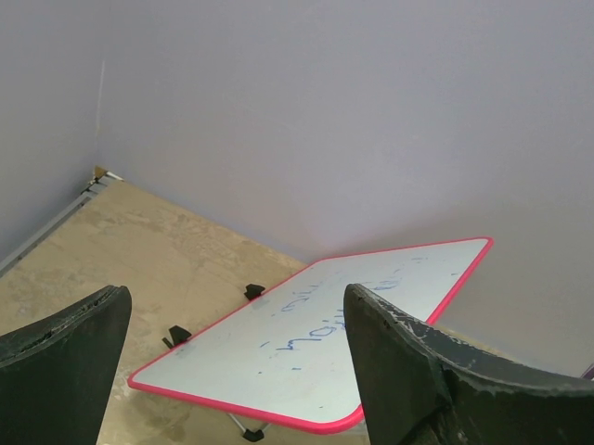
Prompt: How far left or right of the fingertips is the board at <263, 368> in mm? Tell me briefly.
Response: 14 mm right, approximately.

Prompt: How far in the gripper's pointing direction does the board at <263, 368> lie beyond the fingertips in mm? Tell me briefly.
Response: The board at <263, 368> is 69 mm ahead.

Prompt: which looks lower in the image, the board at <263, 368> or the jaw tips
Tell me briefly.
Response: The board at <263, 368> is lower in the image.

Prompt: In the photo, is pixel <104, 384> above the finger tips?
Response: No.

